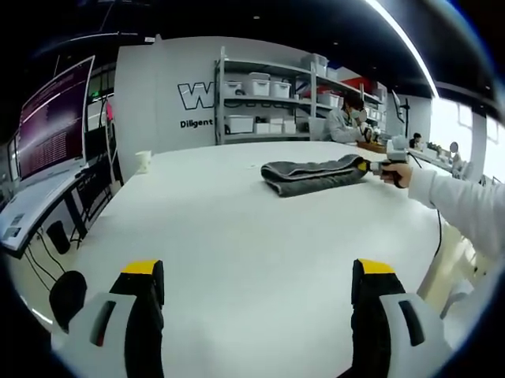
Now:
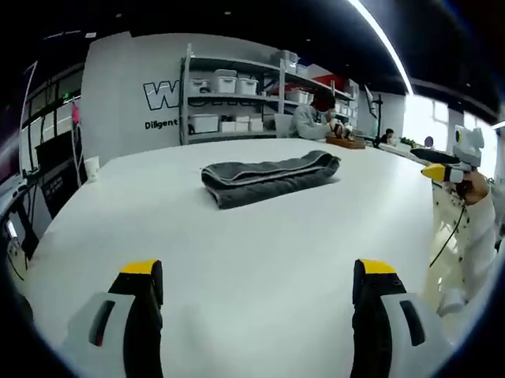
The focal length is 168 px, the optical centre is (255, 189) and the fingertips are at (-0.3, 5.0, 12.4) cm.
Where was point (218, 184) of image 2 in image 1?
[278, 178]
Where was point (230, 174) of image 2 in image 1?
[286, 170]
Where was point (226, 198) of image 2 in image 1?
[286, 189]
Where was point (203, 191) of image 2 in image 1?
[263, 184]
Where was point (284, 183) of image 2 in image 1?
[327, 180]
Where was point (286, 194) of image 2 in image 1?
[329, 189]
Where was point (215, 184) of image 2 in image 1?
[275, 178]
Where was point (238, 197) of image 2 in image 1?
[294, 188]
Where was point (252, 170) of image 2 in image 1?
[302, 168]
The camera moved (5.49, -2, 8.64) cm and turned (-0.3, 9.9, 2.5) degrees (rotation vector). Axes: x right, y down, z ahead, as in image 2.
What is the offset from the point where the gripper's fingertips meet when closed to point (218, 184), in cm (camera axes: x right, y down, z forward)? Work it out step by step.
Same point in image 1: (278, 178)
Lens distortion: small
Without the rotation = (278, 178) rotated by (0.3, -9.9, -2.5) degrees = (248, 177)
Shift in x = 248 - 218 = 30 px
Pixels from centre = 248 - 255 = -7 px
Depth = (focal length * move right - pixels from centre * move ahead) / shift = (168 * 5.49 - (-7) * 8.64) / 30 = (922.32 - (-60.48)) / 30 = 982.8 / 30 = 32.8 cm
Right of the camera ~ -7.4 cm
Down from the camera ~ -0.9 cm
Offset = (right, down, depth) - fingertips = (-7.4, -0.9, 32.8) - (-0.3, 5.0, 12.4) = (-7.1, -5.9, 20.4) cm
Between the fingers? no
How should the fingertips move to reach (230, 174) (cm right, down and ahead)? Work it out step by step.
Same point in image 1: (286, 170)
Lens distortion: small
Without the rotation = (286, 170) rotated by (0.3, -9.9, -2.5) degrees = (256, 169)
Shift in x = 256 - 230 = 26 px
Pixels from centre = 256 - 255 = 1 px
Depth = (focal length * move right - pixels from centre * move ahead) / shift = (168 * 5.49 - 1 * 8.64) / 26 = (922.32 - 8.64) / 26 = 913.68 / 26 = 35.1 cm
Right of the camera ~ -5.4 cm
Down from the camera ~ -3.2 cm
Offset = (right, down, depth) - fingertips = (-5.4, -3.2, 35.1) - (-0.3, 5.0, 12.4) = (-5.1, -8.2, 22.7) cm
Between the fingers? no
